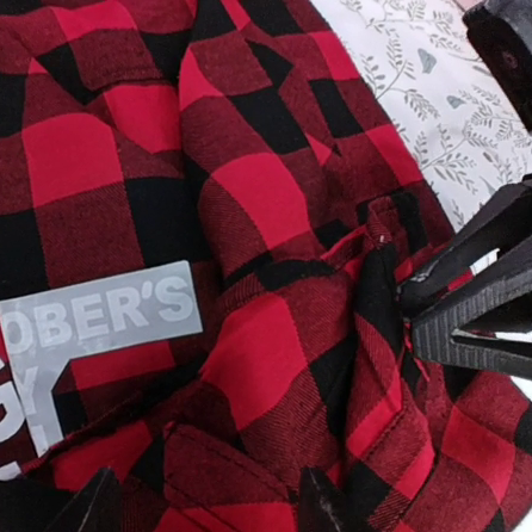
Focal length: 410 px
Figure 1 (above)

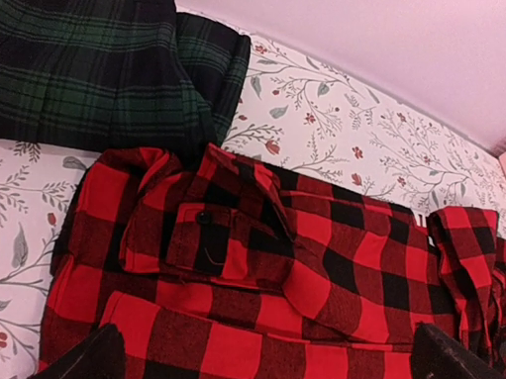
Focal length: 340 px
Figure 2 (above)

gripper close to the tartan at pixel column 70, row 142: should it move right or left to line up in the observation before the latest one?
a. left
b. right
a.
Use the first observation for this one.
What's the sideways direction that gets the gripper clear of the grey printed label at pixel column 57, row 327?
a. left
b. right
b.
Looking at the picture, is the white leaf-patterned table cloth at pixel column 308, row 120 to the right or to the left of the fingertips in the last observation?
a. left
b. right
b.
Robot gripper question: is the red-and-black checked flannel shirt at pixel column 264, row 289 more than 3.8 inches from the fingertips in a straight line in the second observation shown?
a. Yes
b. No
a.
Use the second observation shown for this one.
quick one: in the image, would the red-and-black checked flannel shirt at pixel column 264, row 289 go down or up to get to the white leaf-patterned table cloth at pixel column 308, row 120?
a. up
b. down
a.
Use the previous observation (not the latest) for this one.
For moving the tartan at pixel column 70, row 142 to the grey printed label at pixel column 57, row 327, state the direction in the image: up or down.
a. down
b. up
a.
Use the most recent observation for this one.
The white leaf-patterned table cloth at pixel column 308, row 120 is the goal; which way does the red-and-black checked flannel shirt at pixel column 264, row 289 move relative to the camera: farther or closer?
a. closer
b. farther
b.
